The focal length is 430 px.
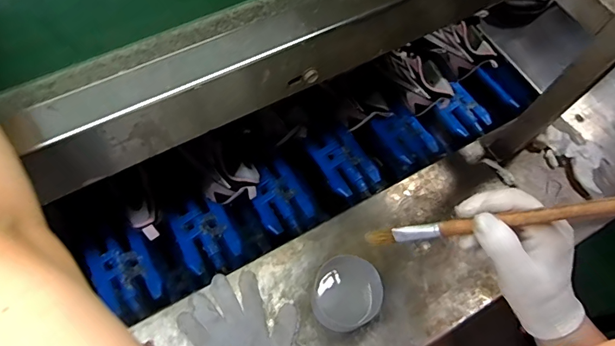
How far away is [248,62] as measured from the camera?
1.184ft

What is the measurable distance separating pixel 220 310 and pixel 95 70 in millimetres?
406

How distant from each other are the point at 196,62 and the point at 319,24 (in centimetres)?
11.5

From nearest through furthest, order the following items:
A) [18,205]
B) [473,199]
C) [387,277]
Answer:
[18,205], [473,199], [387,277]

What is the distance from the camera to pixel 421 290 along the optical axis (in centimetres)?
67.7

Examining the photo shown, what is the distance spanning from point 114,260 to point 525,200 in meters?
0.608

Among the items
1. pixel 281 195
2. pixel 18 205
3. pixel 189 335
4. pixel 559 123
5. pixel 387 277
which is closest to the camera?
pixel 18 205

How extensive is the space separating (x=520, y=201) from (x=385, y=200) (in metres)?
0.408

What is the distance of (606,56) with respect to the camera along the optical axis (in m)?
0.569

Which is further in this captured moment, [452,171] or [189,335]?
[452,171]

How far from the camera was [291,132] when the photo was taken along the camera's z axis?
79.8 centimetres

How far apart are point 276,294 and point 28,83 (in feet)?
1.453

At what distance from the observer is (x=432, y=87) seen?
0.850m

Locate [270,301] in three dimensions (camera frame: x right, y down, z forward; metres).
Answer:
(-0.057, 0.196, 0.646)

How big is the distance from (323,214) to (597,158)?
1.755 feet

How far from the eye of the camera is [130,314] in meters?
0.673

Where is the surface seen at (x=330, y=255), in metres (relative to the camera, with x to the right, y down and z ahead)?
(0.036, 0.131, 0.677)

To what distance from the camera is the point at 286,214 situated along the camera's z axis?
75.1cm

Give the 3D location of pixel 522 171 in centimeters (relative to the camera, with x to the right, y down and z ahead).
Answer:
(38.2, -0.2, 76.4)

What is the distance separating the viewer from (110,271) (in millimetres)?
676

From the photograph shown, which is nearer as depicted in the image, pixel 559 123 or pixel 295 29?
pixel 295 29

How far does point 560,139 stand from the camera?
2.576ft
